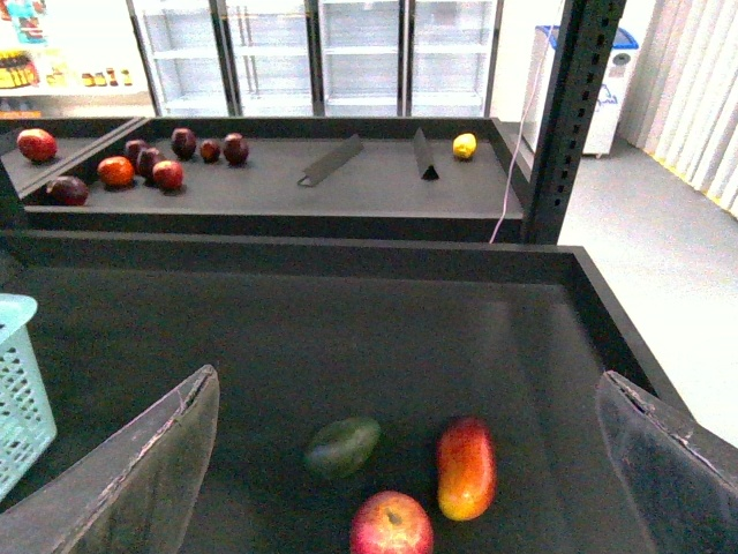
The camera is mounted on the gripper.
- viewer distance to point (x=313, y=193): 113.5 cm
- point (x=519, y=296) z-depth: 80.7 cm
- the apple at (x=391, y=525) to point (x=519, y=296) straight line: 50.3 cm
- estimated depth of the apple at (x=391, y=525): 41.3 cm
